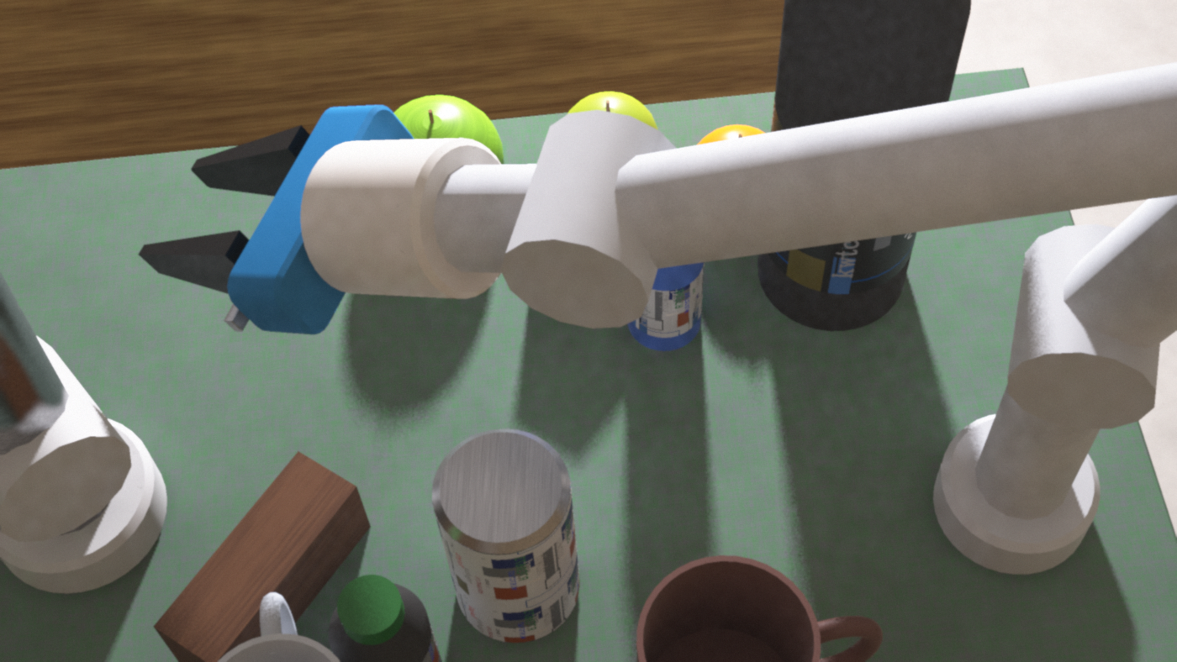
The distance from the camera to the surface at (398, 102) is 141.8 centimeters.
The vector from the can at pixel (509, 533) to the bottle at pixel (381, 624) has a length of 7.3 centimeters.
The camera sees the bottle at pixel (381, 624) at a depth of 73.8 centimeters.
The distance between the lens and the can at pixel (509, 533) is 73.9 centimeters.
Of the surface at (404, 67) and the surface at (1058, 642), the more remote from the camera is the surface at (404, 67).
